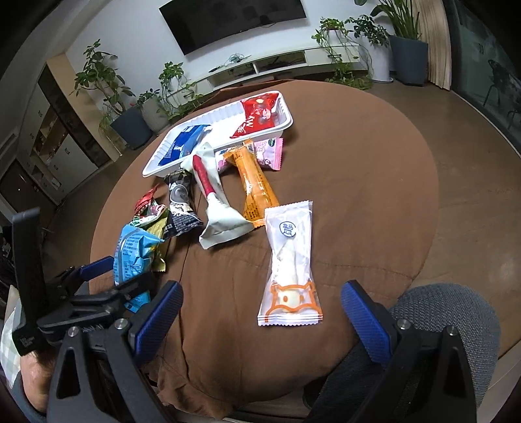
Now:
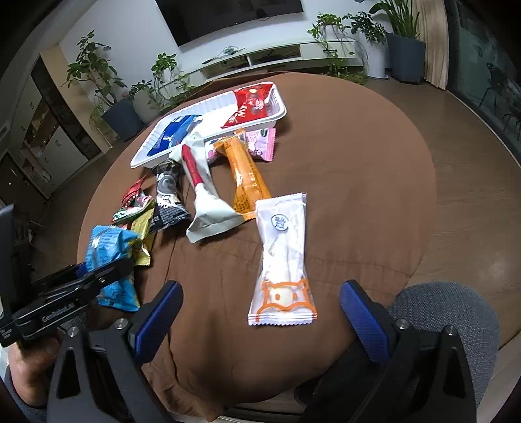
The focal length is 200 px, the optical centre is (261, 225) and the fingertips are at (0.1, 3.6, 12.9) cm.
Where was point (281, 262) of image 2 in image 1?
[288, 267]
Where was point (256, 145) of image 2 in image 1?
[264, 155]
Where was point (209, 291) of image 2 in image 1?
[221, 294]
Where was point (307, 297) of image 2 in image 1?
[313, 299]
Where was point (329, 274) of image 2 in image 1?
[334, 277]
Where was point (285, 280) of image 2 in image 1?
[292, 283]
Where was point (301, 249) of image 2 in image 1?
[308, 254]
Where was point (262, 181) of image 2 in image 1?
[270, 190]
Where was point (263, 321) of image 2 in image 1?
[272, 322]
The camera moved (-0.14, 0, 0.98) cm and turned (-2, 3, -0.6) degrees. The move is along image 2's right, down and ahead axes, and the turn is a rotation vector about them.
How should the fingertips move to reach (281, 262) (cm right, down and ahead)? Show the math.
In image 1: (288, 267)
Lens distortion: small
With the camera's turn undone = (288, 267) rotated by (2, -3, 0.6) degrees = (277, 260)
Disparity in x = 277 - 281 = -4 px, too small to triangulate
Depth by eye: about 13.6 cm
Right of the camera = (x - centre x) * depth / focal length = (281 - 261) * 13.6 / 200 = 1.4 cm
Down from the camera = (y - centre y) * depth / focal length = (262 - 225) * 13.6 / 200 = 2.5 cm
Offset = (right, down, depth) - fingertips = (1.4, 2.5, 13.6) - (0.1, 3.6, 12.9) = (1.3, -1.1, 0.7) cm
Between the fingers? maybe
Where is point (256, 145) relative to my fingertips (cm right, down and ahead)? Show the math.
In image 1: (264, 155)
Lens distortion: small
With the camera's turn undone = (264, 155) rotated by (2, -3, 0.6) degrees = (254, 147)
Disparity in x = 254 - 256 = -2 px, too small to triangulate
Depth by eye: about 22.4 cm
Right of the camera: about -0.6 cm
Down from the camera: about -9.4 cm
Offset = (right, down, depth) - fingertips = (-0.6, -9.4, 22.4) - (0.1, 3.6, 12.9) = (-0.7, -13.0, 9.5) cm
Between the fingers? no
